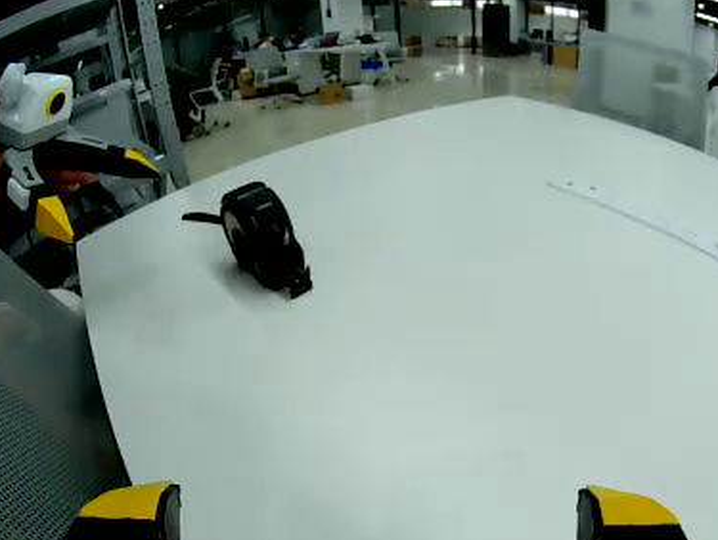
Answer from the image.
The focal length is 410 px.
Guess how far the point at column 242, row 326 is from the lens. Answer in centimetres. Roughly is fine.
~33 cm

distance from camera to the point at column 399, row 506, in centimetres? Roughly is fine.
~18 cm

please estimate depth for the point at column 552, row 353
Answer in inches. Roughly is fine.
~10 in

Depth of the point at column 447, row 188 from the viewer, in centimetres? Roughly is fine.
~50 cm

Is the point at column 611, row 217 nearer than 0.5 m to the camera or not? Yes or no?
yes

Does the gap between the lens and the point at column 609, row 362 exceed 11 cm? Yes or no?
yes

